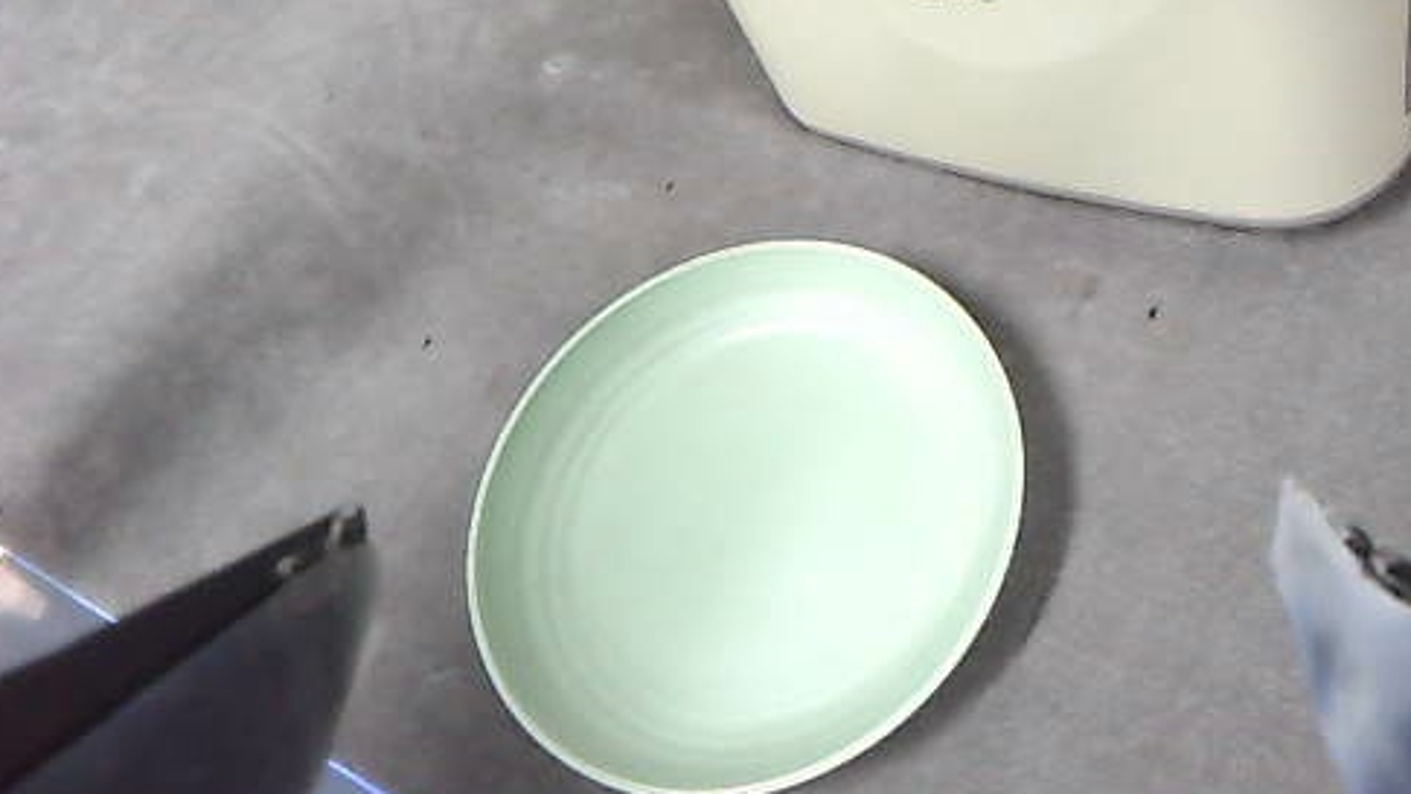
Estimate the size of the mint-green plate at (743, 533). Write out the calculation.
Physical span: about 19.7 cm
Edge pixels: (533, 734), (959, 308)
Apparent span = sqrt((959 - 533)^2 + (734 - 308)^2) = 602 px
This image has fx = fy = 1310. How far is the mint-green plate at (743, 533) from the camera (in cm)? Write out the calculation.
Distance = focal length * physical span / apparent span = 1310 * 19.7 / 602 = 42.9 cm
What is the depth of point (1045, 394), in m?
0.45
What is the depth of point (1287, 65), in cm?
37.2
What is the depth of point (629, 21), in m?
0.62
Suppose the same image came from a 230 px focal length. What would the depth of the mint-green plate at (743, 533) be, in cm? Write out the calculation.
Distance = focal length * physical span / apparent span = 230 * 19.7 / 602 = 7.5 cm
